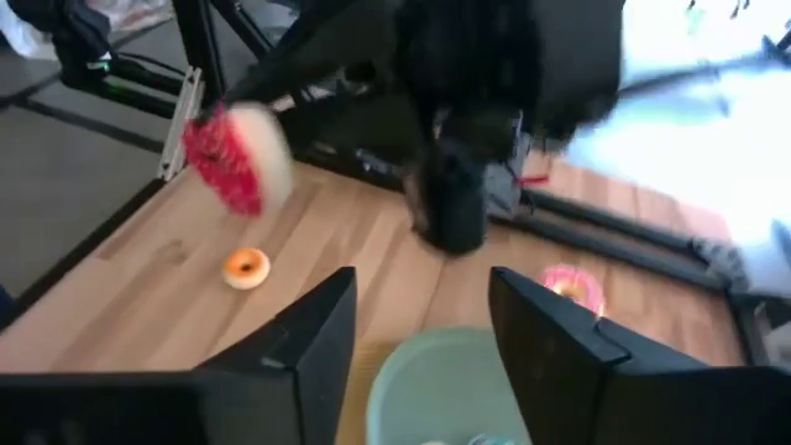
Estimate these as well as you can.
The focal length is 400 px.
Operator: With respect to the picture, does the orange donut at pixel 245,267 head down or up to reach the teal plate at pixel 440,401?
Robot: down
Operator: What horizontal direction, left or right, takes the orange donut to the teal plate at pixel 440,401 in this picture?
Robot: right
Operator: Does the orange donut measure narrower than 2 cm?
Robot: no
